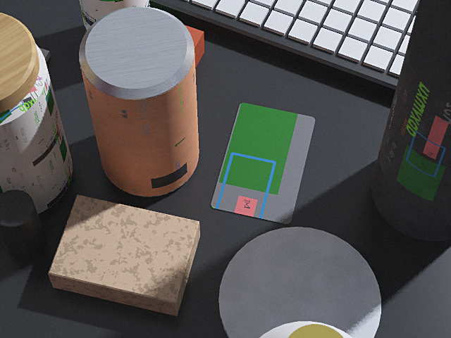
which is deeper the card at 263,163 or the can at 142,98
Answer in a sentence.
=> It's the card.
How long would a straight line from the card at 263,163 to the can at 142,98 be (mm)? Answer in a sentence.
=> I get 140mm.
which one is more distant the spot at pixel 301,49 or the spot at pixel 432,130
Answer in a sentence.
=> That's the spot at pixel 301,49.
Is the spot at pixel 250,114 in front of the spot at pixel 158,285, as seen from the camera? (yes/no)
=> no
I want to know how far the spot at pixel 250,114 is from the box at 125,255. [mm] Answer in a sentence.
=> That's roughly 143mm.
